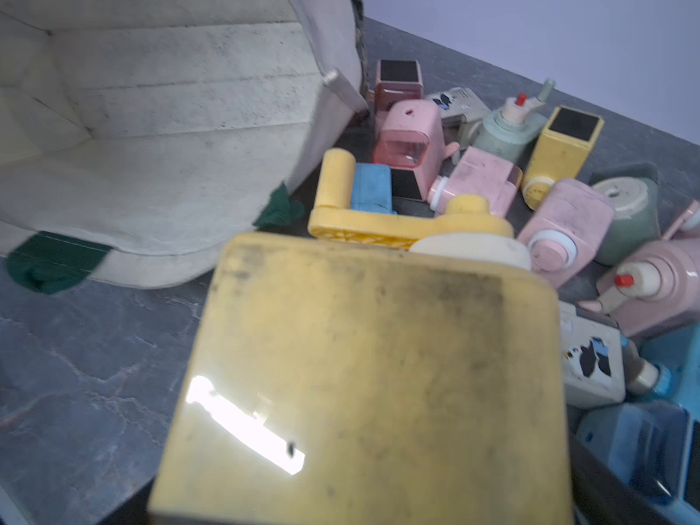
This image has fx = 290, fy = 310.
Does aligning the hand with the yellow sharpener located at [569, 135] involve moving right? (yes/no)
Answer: Yes.
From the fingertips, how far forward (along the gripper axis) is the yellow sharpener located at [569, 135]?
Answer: The axial distance from the jaws to the yellow sharpener located at [569, 135] is 23.8 cm.
